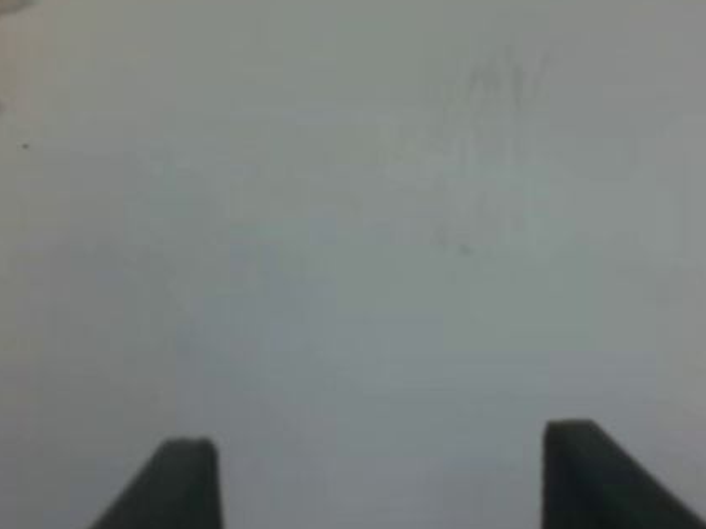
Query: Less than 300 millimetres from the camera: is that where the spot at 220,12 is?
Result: no
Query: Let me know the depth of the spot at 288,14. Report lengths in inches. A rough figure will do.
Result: 20 inches
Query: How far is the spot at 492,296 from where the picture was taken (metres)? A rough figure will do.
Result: 0.39 metres
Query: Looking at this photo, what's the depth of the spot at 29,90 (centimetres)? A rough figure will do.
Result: 46 centimetres
